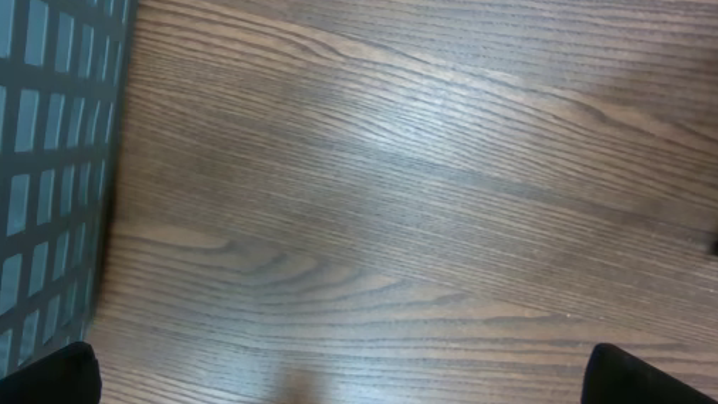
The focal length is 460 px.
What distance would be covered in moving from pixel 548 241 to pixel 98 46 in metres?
0.33

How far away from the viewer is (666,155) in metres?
0.35

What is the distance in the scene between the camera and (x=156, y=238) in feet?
1.11

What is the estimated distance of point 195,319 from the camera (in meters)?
0.35

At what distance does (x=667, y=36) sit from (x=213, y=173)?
0.34 metres

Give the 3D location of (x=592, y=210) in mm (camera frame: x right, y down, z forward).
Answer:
(175, 7, 355)

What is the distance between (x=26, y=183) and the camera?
195 millimetres

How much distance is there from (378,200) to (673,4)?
25.0cm

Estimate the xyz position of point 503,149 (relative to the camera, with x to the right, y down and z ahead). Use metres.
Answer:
(0.105, -0.038, 0.344)

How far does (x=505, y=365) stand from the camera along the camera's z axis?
36.9 centimetres

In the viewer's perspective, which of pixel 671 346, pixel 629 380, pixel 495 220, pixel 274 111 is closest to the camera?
pixel 629 380

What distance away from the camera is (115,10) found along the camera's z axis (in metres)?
0.26

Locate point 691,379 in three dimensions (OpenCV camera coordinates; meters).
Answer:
(0.267, 0.143, 0.380)

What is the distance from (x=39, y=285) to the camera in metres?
0.22

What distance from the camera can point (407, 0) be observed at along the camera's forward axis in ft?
1.07

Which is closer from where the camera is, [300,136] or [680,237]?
[300,136]

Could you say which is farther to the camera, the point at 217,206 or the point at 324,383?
the point at 324,383

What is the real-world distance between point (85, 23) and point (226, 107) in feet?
0.37

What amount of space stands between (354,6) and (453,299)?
0.23 meters

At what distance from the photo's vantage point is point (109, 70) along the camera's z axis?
27.3 cm

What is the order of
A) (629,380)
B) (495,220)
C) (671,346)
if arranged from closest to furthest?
1. (629,380)
2. (495,220)
3. (671,346)

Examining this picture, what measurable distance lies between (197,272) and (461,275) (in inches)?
7.92

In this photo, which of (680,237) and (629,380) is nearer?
(629,380)
